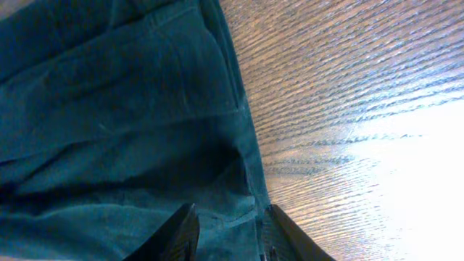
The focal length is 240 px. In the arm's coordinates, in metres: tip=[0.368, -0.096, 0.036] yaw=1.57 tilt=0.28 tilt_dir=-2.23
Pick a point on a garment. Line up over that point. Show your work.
Garment: at (127, 137)
Spot straight below the gripper: (245, 174)
Offset right in the image ~ -0.074 m
Offset up in the image ~ 0.016 m
Image right, in the arm's axes = (cos(yaw), sin(yaw)) = (cos(1.57), sin(1.57)) = (0.001, 1.000)
Image up, in the arm's axes = (-sin(yaw), cos(yaw)) = (-1.000, 0.001)
Move = offset right * image right + offset up * image up = -0.074 * (0.001, 1.000) + 0.016 * (-1.000, 0.001) = (-0.016, -0.074) m
Goal = tip + move = (0.368, -0.096) + (-0.016, -0.074) = (0.352, -0.170) m
Distance to move = sqrt((-0.016)**2 + (-0.074)**2) = 0.076 m
Already lined up (within 0.02 m)? 0.076 >= 0.02, so no
